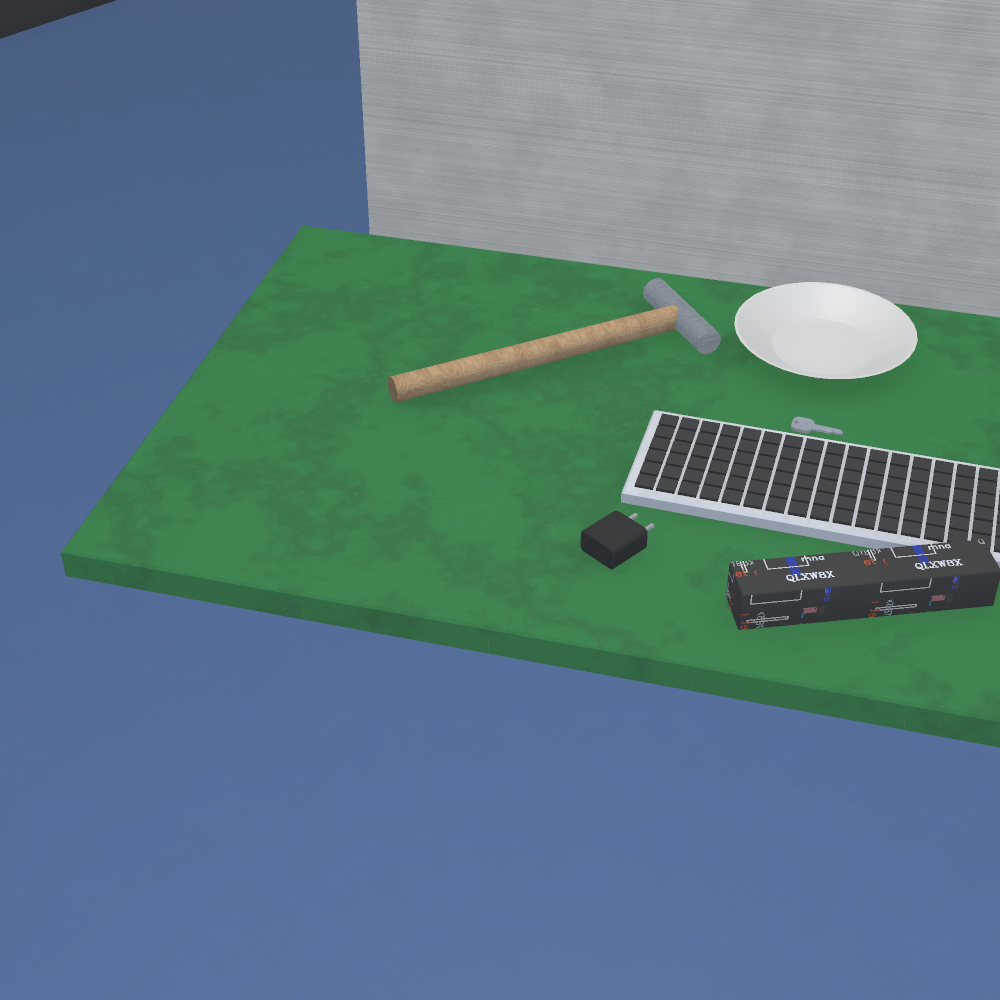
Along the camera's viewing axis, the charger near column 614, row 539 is 1.35 m out.
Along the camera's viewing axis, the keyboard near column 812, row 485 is 1.41 m out.
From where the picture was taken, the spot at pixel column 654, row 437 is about 1.47 m away.
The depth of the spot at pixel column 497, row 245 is 2.05 m.
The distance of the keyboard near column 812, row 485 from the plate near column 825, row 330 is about 0.28 m.
